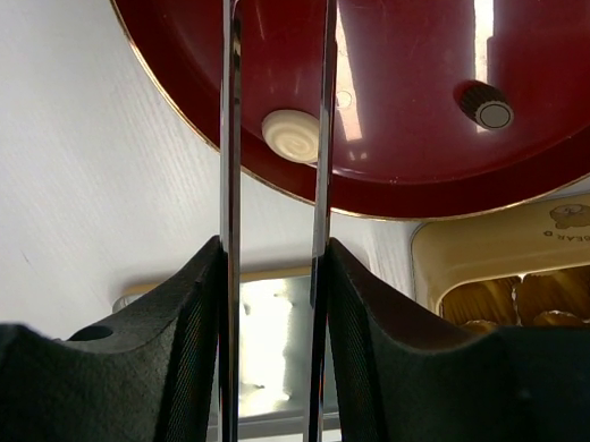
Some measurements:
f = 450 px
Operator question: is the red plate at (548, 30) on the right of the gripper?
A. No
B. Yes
B
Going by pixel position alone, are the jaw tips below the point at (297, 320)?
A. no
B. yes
A
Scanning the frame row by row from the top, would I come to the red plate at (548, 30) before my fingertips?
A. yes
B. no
A
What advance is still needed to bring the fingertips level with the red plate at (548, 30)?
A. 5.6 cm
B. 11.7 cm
B
